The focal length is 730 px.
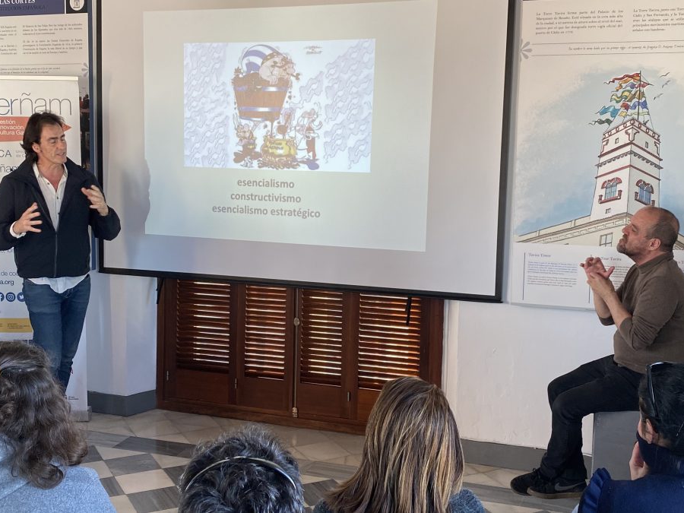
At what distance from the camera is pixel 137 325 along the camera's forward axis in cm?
428

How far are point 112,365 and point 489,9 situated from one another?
284cm

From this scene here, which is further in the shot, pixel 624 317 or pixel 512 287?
pixel 512 287

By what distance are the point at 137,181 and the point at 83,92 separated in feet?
1.95

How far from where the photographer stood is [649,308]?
9.54 ft

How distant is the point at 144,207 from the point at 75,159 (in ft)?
1.49

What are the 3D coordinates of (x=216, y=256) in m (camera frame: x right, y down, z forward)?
(-0.68, 0.00, 3.96)

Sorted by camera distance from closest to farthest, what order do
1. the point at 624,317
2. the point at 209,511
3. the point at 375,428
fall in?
the point at 209,511, the point at 375,428, the point at 624,317

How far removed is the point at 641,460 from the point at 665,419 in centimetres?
13

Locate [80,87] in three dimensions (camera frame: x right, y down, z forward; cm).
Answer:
(-147, -95, 405)

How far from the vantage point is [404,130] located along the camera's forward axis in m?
3.61

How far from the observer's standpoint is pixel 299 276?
3864mm

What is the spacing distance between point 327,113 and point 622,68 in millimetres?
1399

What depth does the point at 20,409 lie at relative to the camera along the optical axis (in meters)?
1.50

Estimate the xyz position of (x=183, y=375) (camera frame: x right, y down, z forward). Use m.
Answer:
(-0.96, 0.72, 4.38)

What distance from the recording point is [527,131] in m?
3.41

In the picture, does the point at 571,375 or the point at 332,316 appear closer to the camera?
the point at 571,375

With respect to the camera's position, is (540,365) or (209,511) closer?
(209,511)

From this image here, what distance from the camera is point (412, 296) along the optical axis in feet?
12.1

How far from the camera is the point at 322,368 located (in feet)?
13.6

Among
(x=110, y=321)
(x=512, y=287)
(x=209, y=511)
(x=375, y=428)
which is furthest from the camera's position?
(x=110, y=321)

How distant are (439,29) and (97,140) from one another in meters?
1.98

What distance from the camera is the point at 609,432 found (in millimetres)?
2966
